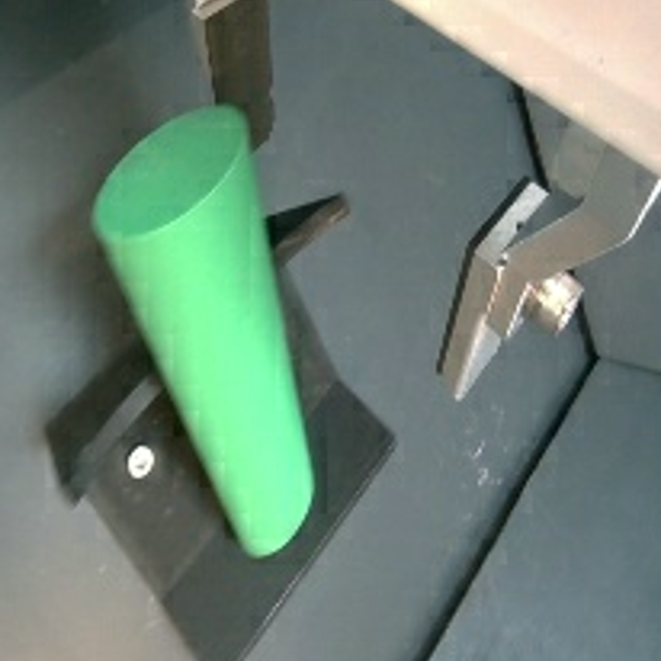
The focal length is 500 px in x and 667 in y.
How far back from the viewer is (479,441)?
1.138 ft

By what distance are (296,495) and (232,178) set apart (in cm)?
12.7

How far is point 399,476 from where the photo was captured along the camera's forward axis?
0.308 m

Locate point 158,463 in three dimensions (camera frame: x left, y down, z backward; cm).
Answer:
(7.6, 4.4, -21.9)

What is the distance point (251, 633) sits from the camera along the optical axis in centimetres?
21.4

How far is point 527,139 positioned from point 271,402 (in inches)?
11.05

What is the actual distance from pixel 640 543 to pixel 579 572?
0.050 metres

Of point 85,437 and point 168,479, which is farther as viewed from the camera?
point 168,479

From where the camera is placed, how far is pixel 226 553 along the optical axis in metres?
0.231

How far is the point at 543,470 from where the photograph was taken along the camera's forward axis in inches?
14.40

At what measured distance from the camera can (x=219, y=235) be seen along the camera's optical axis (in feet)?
0.403

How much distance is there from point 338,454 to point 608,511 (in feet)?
0.738

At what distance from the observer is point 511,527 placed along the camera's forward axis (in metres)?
0.347

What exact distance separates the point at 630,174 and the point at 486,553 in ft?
1.002

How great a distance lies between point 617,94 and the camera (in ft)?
0.245

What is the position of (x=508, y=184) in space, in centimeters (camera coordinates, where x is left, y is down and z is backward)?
(-12.5, -7.7, -35.5)

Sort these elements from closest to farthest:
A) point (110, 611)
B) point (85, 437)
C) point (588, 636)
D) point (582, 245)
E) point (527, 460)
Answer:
point (582, 245), point (85, 437), point (110, 611), point (588, 636), point (527, 460)

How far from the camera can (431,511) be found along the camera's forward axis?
32.3 cm

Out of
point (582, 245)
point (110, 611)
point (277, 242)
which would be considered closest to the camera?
point (582, 245)

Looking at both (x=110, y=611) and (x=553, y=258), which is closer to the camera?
(x=553, y=258)

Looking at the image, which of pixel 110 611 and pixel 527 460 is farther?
pixel 527 460

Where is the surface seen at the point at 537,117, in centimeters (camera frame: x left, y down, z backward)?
(-14.5, -11.3, -35.4)

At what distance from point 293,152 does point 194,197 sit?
6.00 inches
